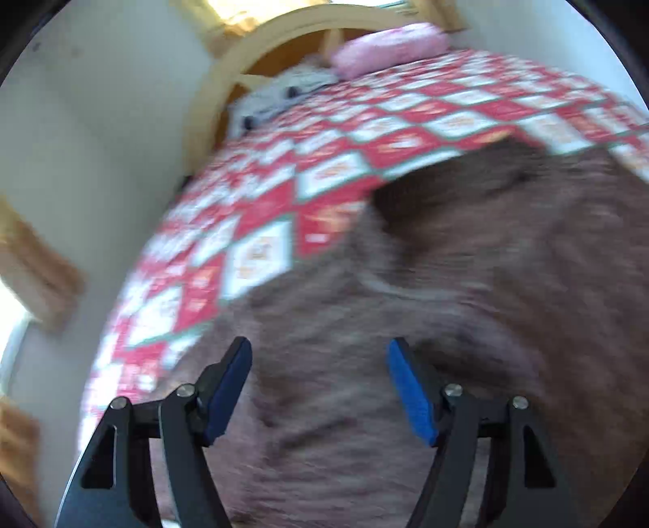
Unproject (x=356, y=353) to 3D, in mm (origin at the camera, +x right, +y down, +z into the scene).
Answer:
(23, 43, 133)

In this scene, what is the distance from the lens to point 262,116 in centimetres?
101.1

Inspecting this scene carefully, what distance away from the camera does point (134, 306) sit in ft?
1.330

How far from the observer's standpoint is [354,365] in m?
0.129

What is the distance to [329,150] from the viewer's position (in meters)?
0.351

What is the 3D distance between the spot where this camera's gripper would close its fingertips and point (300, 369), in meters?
0.026

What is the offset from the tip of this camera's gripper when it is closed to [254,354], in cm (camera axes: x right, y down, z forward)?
(-4.2, 1.9, 3.0)

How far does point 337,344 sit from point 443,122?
0.320 metres

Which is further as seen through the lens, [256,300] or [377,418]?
[256,300]

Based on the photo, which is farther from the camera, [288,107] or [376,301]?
[288,107]

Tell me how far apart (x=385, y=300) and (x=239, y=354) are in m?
0.088

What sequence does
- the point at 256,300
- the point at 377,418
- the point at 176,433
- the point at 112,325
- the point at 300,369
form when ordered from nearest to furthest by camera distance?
the point at 176,433, the point at 377,418, the point at 300,369, the point at 256,300, the point at 112,325

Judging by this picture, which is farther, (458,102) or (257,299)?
(458,102)

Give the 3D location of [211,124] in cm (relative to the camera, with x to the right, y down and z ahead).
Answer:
(-66.1, -96.1, 125.3)

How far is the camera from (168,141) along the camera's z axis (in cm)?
132.1

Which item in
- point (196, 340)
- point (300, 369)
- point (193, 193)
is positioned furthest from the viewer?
point (193, 193)

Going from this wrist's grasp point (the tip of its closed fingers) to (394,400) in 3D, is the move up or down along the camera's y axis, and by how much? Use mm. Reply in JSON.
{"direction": "down", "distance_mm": 27}

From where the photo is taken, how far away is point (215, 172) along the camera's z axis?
0.775m

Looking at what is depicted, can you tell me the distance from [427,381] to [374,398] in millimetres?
45

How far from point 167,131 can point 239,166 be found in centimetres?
124.2

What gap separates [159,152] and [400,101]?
1718 mm

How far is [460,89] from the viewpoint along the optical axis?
0.312m

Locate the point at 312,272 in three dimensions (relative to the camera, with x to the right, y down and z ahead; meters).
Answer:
(-0.003, -0.003, 0.183)

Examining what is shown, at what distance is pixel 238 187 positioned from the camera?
1.567 feet

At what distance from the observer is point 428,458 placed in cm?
8.1

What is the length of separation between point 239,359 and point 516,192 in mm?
218

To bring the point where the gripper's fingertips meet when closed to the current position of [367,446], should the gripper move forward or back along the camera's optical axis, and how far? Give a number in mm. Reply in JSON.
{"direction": "back", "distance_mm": 32}
